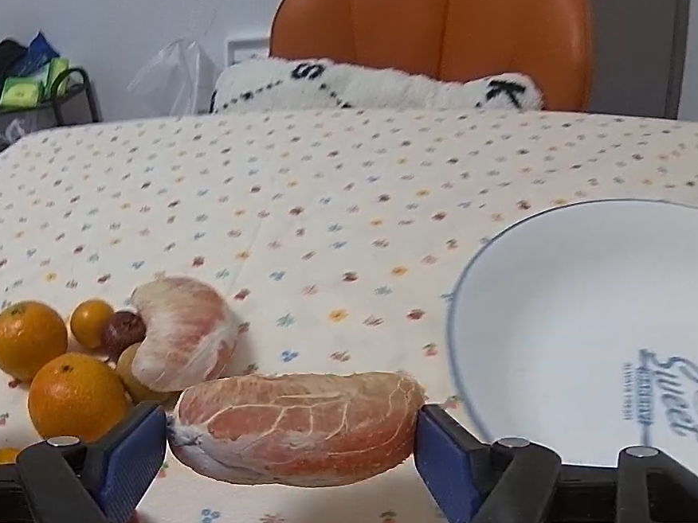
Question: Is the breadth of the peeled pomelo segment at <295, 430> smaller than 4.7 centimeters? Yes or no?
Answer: yes

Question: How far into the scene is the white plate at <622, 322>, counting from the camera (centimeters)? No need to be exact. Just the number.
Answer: 24

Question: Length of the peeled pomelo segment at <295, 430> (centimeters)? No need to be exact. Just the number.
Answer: 6

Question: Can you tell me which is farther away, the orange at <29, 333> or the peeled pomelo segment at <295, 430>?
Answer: orange

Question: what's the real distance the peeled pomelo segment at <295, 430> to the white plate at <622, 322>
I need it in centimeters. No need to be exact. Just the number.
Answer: 19

